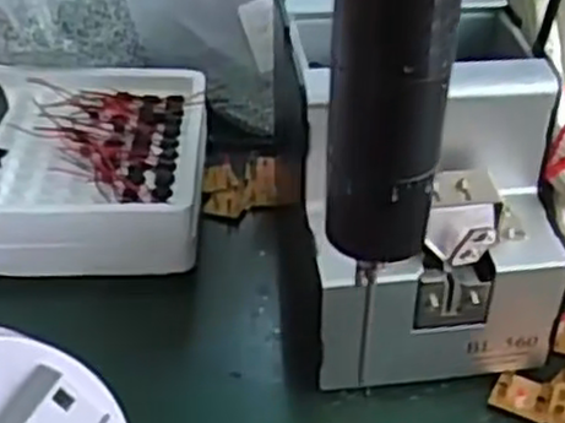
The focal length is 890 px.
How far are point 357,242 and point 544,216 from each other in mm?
198

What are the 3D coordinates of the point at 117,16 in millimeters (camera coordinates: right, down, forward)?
(-107, -126, 602)

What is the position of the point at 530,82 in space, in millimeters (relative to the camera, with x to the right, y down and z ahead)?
(119, -62, 425)

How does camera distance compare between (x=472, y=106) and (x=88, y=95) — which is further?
(x=88, y=95)

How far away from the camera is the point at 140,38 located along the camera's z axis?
61.7 cm

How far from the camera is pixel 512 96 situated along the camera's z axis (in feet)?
1.401

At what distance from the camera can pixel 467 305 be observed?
0.423m

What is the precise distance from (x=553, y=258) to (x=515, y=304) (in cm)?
3.0

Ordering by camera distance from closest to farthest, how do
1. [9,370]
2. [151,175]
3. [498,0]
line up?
[9,370], [498,0], [151,175]

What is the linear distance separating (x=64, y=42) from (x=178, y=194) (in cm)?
15.1

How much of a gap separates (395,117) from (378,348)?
20.4 centimetres

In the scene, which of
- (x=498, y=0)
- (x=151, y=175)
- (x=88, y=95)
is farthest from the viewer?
(x=88, y=95)

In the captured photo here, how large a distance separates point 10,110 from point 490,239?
1.074ft

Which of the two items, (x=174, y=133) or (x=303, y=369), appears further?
(x=174, y=133)

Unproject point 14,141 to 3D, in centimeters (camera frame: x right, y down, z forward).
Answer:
(-16.2, -4.2, 56.3)

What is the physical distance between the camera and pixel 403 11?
0.790 feet

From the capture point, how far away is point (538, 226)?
1.423 ft

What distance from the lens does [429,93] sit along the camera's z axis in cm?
25.4

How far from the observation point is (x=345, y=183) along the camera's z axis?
0.884 ft

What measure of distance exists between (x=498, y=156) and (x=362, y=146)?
0.208 meters

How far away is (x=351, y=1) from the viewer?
0.247m

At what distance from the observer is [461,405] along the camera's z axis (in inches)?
17.64

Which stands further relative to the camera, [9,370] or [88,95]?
[88,95]
